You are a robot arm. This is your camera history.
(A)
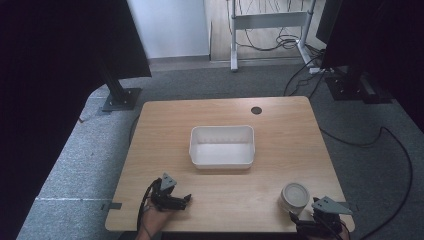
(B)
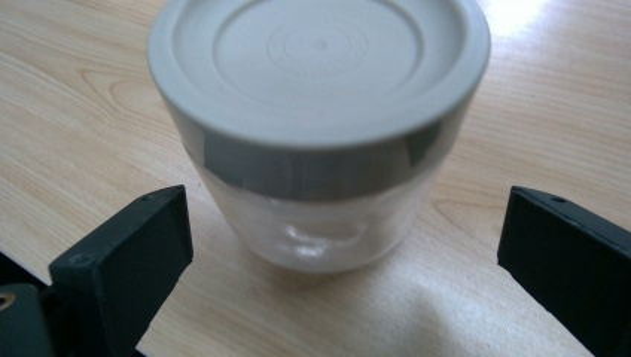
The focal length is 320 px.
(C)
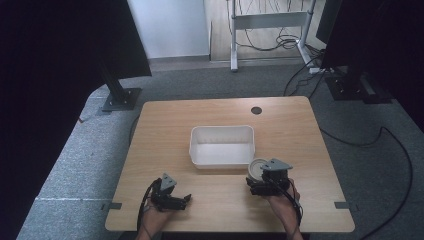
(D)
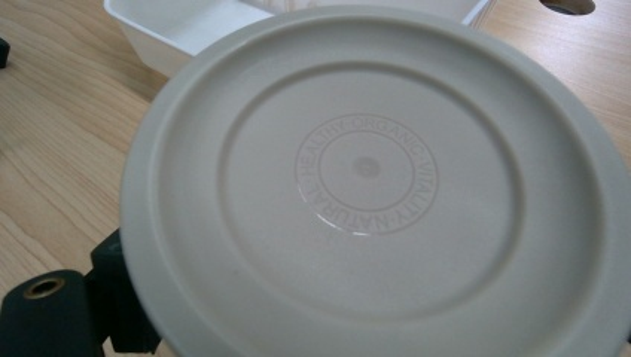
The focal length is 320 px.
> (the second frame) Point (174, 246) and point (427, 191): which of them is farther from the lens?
Point (427, 191)
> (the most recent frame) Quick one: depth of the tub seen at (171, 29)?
Approx. 267 millimetres
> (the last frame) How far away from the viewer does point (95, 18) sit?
Approx. 296 millimetres
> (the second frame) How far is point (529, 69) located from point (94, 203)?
Approx. 249 millimetres
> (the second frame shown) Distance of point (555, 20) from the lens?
Approx. 218 millimetres
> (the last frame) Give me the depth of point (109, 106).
Approx. 232 millimetres
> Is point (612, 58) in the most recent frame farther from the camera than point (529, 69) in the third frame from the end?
Yes
